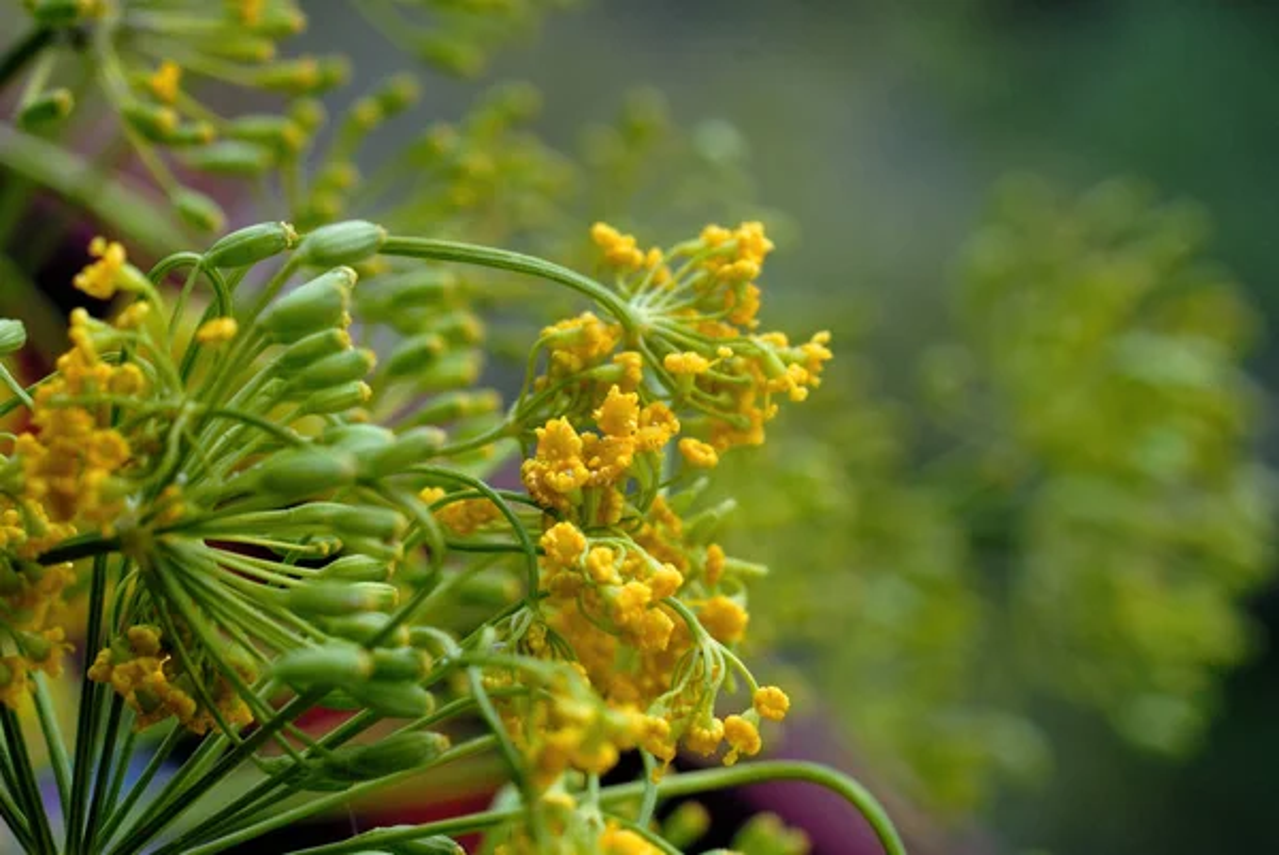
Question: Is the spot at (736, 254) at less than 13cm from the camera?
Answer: Yes

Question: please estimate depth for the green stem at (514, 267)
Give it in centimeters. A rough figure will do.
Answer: Roughly 9cm from the viewpoint.

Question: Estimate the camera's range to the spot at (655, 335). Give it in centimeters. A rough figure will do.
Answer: Roughly 10cm from the viewpoint.

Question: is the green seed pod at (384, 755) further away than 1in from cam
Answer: Yes

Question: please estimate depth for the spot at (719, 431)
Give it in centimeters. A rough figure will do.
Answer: 10cm, roughly.

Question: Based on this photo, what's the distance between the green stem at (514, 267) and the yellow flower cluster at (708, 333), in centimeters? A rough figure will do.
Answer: Roughly 1cm.

